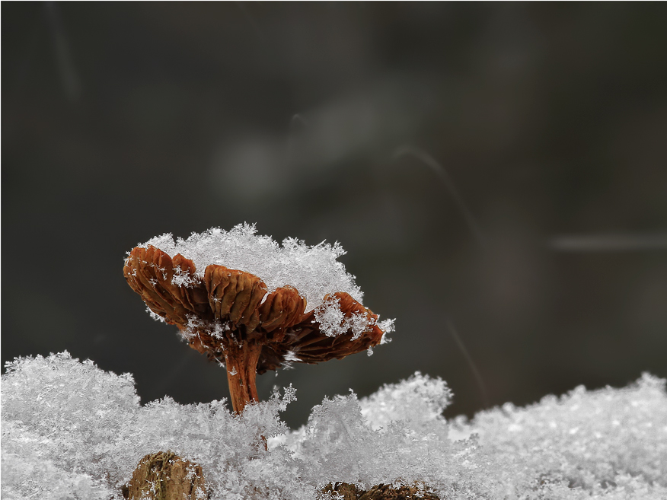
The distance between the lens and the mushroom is 0.08m.
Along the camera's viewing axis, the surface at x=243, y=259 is 0.08m out.
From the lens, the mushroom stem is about 0.08m away.
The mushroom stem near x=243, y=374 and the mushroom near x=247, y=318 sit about 0.01m from each other.
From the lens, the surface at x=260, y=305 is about 0.07m away.
